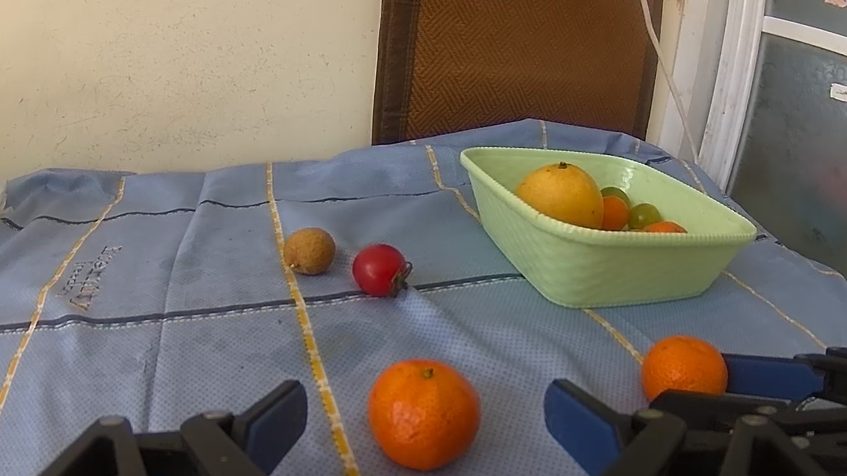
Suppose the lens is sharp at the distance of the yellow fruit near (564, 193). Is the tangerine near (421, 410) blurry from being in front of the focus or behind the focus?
in front of the focus

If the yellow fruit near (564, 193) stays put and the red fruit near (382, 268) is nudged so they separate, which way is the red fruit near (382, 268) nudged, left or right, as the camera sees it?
left

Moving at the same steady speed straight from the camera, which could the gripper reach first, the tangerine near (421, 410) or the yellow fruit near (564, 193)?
the tangerine

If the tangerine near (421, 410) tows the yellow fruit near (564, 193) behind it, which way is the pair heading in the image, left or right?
left

